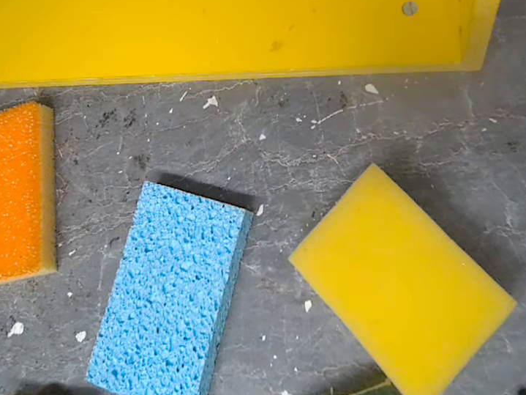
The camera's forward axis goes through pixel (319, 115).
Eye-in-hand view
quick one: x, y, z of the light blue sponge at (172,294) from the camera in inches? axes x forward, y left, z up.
(11.9, 3.0, -3.8)
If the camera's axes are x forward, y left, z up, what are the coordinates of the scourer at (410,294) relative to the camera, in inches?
(10.0, -2.4, -3.2)
